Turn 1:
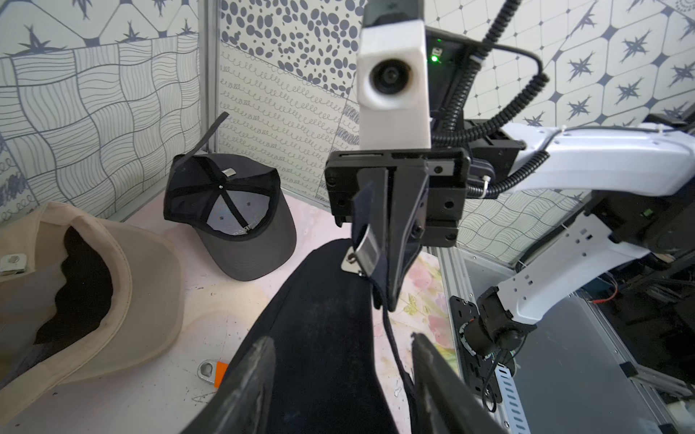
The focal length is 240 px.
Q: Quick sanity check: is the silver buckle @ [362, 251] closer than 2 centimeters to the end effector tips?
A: No
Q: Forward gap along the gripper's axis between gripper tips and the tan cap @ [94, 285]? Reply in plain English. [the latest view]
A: 19.9 centimeters.
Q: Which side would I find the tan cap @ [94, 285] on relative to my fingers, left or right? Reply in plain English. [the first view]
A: Pretty sure it's left.
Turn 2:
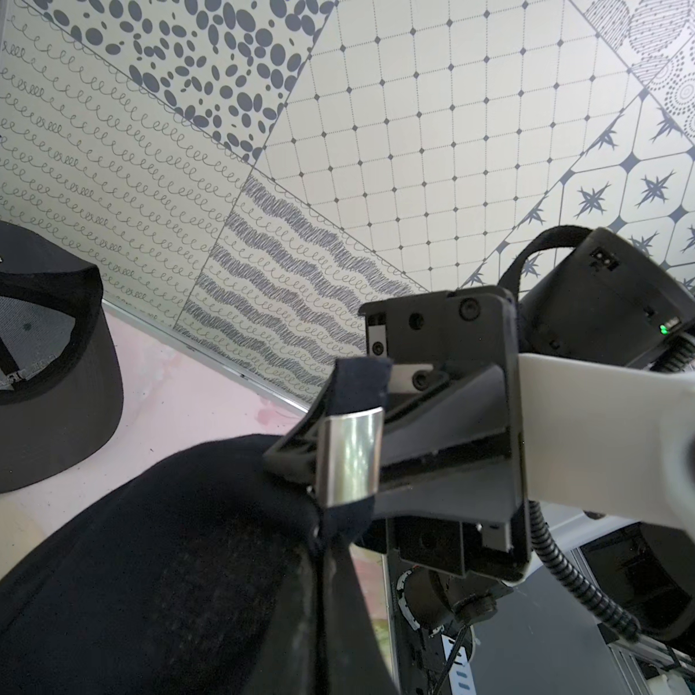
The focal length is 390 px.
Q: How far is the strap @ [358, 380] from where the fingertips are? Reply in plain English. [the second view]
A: It measures 4.3 centimeters.
